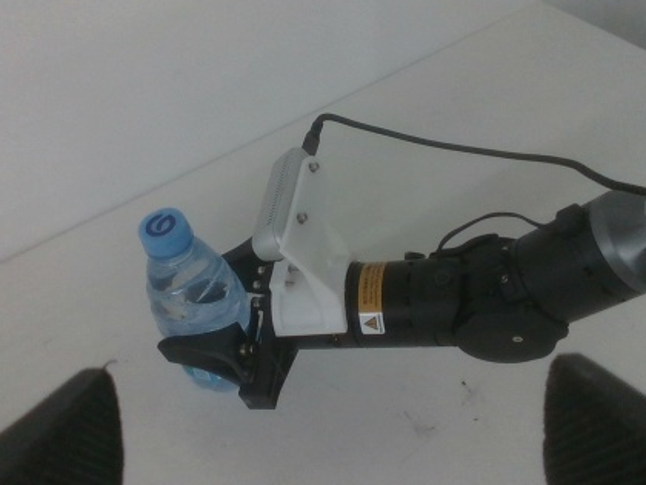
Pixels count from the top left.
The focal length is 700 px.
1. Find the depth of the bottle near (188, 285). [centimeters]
44.6 centimetres.
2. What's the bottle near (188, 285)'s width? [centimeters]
5.3 centimetres.
